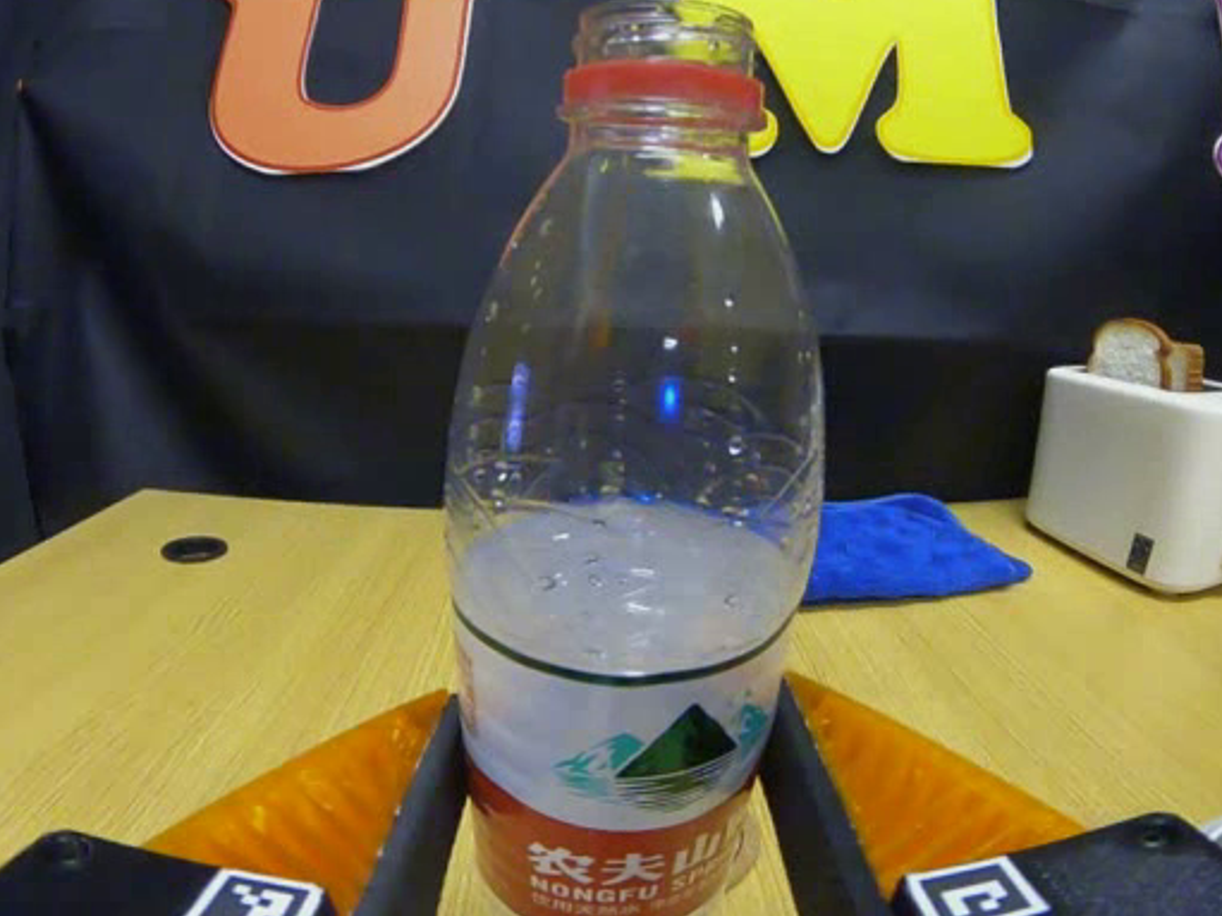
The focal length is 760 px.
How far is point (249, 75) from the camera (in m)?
0.584
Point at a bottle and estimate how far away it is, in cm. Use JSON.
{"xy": [632, 434], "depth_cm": 9.4}
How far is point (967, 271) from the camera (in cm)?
57.1
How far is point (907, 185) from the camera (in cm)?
56.6
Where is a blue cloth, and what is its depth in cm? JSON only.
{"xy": [897, 548], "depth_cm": 47.3}
